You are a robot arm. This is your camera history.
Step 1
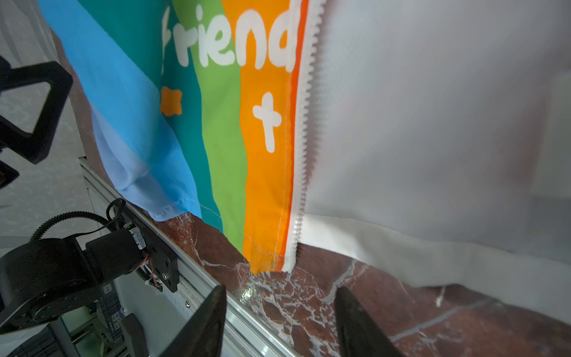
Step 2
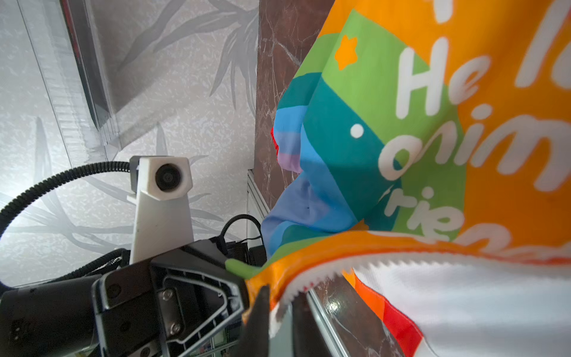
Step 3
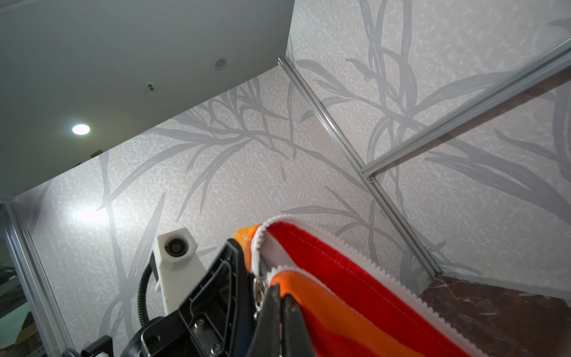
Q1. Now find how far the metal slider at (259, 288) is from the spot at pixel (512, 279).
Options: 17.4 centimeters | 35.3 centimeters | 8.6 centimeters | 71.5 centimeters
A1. 71.5 centimeters

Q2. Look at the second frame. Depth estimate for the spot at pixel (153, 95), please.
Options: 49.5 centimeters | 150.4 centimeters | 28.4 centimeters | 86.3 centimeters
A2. 49.5 centimeters

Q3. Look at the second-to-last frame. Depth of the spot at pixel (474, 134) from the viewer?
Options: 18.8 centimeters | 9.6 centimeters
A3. 9.6 centimeters

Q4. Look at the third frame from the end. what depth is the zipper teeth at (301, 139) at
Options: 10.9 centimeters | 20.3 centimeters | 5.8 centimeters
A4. 10.9 centimeters

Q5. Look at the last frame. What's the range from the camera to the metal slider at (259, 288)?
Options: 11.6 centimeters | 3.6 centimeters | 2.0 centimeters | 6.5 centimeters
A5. 11.6 centimeters

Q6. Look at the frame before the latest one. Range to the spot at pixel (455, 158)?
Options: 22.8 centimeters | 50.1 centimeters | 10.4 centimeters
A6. 10.4 centimeters

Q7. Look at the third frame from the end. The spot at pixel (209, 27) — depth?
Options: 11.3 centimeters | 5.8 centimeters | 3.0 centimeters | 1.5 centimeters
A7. 11.3 centimeters

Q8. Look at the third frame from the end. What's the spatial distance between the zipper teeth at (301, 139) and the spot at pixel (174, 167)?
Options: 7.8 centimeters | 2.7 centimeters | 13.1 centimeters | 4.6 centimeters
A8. 13.1 centimeters

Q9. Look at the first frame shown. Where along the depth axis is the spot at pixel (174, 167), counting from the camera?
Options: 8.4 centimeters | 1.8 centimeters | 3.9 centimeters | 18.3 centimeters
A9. 18.3 centimeters

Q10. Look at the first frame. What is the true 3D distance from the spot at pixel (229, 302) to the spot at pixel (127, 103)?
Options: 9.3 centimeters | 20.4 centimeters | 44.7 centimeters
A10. 20.4 centimeters

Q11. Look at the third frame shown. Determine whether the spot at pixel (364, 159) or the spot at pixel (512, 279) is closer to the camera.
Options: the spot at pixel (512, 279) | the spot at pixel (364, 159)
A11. the spot at pixel (512, 279)

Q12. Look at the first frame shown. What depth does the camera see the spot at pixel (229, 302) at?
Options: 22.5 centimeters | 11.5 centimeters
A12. 22.5 centimeters

